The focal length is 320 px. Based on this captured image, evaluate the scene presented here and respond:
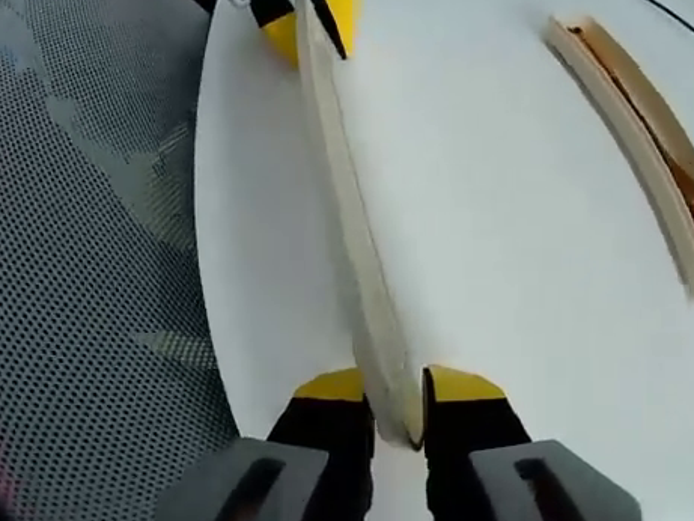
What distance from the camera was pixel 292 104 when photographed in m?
0.183

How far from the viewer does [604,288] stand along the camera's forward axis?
0.403ft

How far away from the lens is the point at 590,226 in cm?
13.2

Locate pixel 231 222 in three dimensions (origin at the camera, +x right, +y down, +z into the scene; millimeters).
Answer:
(-65, -20, 168)

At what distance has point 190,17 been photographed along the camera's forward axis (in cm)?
23.4

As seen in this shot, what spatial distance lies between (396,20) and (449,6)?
0.051 metres

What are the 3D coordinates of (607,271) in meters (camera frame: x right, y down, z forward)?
(0.132, 0.010, 0.124)

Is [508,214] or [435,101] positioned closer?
[508,214]

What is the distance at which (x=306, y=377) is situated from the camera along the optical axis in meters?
0.141

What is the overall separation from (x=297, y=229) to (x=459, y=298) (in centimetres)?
8.5

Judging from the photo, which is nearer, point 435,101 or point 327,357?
point 327,357

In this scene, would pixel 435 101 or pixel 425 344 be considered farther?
pixel 435 101

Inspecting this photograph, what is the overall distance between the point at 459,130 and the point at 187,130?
0.212 metres

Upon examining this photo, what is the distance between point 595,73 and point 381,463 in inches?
10.27

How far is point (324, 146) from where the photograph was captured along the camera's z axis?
11.9cm

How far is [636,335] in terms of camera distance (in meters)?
0.112

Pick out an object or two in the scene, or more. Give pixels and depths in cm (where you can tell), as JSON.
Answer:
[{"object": "case", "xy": [648, 154], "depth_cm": 11.7}, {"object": "chair", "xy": [60, 207]}, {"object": "lid", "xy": [347, 207]}]

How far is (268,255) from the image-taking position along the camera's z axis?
0.521ft
